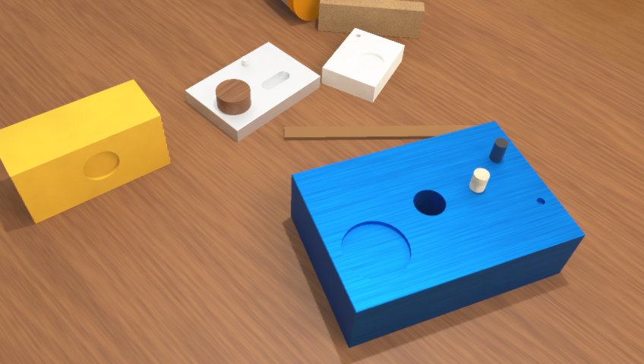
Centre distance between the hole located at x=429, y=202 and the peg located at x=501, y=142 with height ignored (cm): 6.9cm
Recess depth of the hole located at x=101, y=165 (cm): 0.4cm
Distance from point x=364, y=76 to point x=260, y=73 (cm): 9.3cm
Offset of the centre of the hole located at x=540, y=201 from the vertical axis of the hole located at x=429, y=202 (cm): 7.8cm
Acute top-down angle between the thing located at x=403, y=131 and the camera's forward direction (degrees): 83°
